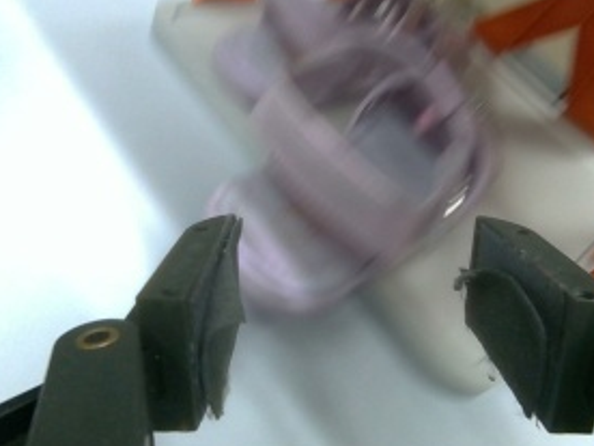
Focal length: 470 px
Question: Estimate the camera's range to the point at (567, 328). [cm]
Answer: 7.0

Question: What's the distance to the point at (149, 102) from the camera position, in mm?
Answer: 209

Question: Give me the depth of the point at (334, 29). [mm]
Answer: 188

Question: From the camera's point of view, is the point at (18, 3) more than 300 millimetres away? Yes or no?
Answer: No

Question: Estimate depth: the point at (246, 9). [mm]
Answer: 270

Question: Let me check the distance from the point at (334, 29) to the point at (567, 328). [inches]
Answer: 6.1

